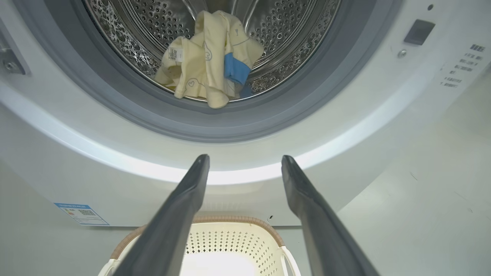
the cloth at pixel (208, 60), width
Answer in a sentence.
I'd put it at 0.125 metres.
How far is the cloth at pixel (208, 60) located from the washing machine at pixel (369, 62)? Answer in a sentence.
I get 0.192 metres.
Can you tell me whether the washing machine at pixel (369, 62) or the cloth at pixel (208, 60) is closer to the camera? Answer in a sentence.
The washing machine is closer.
